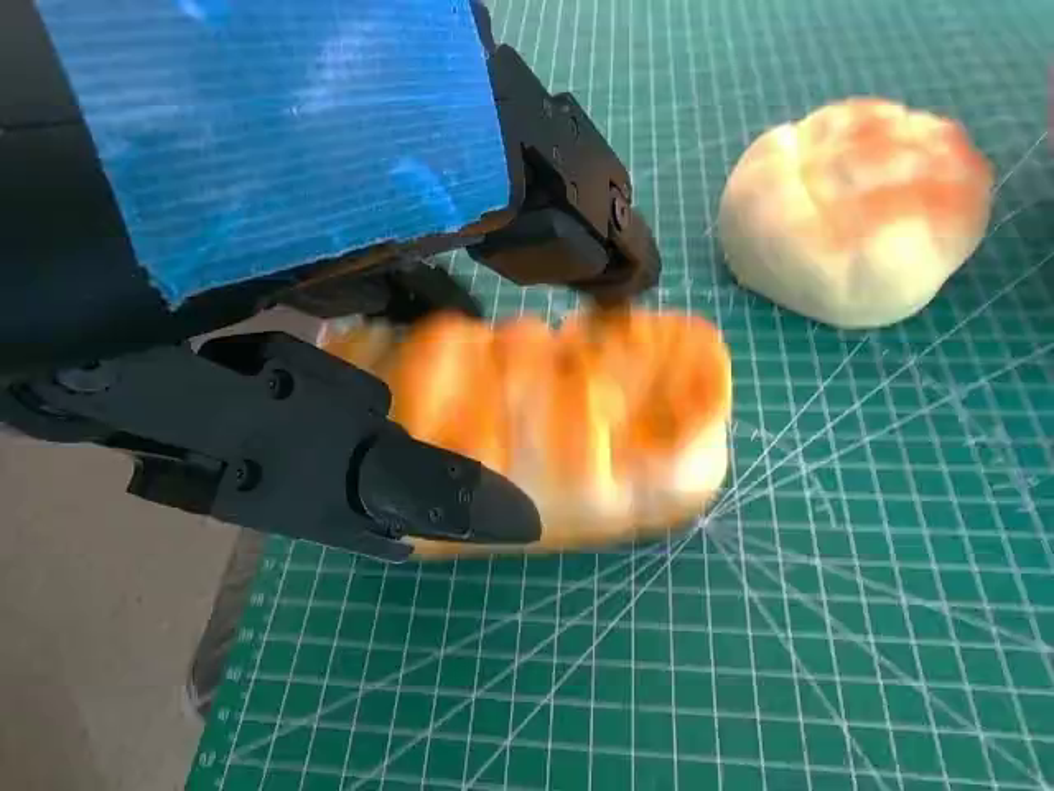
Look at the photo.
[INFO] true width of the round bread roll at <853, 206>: 2.9 inches
